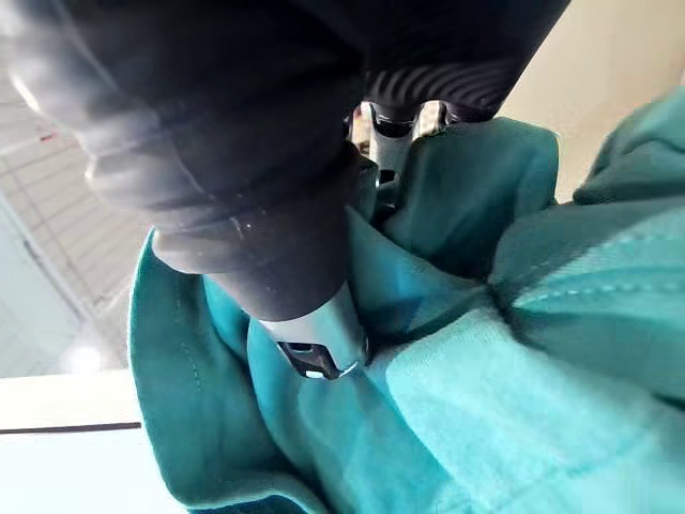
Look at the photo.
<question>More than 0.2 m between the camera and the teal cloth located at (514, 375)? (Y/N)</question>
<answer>N</answer>
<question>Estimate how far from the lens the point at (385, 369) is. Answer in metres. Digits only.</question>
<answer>0.088</answer>
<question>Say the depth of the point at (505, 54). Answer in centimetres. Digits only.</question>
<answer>6.8</answer>
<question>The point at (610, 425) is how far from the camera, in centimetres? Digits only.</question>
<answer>7.4</answer>
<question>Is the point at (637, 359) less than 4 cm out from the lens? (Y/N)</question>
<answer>N</answer>
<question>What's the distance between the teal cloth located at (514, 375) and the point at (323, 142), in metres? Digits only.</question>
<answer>0.069</answer>
